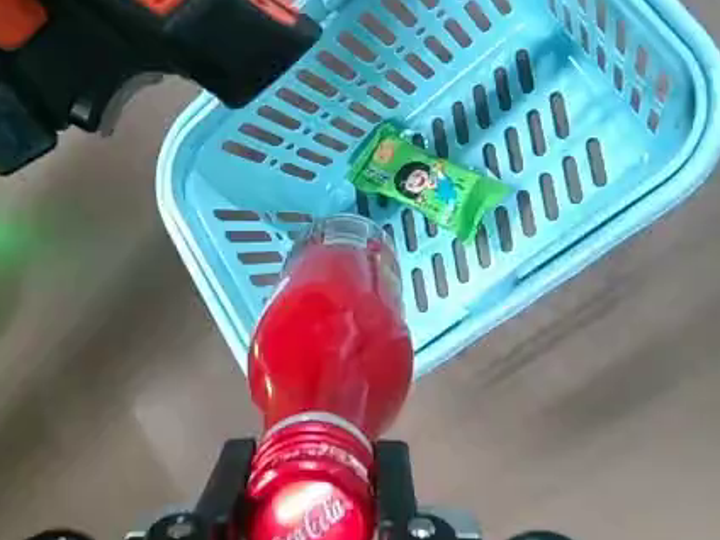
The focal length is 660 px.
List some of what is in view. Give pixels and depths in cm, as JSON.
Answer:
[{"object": "blue basket", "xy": [666, 34], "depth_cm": 32.1}, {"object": "green snack", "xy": [425, 182], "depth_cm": 52.1}]

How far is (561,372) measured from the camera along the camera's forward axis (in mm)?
514

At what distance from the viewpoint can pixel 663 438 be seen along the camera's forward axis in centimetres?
48.3

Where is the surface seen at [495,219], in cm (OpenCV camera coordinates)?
(11.0, -4.1, 53.4)

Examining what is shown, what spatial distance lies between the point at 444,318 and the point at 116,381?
37.6 cm

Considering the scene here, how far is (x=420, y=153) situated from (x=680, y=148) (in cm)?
23.9

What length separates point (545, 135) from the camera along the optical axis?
51.4cm

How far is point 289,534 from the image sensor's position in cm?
12.8

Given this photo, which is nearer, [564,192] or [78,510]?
[564,192]

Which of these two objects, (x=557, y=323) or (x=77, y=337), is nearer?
(x=557, y=323)

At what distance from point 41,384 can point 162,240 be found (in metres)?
0.24

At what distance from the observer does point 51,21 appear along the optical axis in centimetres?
21.9

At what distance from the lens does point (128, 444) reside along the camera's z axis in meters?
0.70

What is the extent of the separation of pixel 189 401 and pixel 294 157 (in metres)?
0.29

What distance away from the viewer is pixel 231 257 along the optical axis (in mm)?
457

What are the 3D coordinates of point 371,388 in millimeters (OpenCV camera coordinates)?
(3, 30, 171)

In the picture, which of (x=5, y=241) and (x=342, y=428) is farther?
(x=5, y=241)

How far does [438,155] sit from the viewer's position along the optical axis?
0.55m
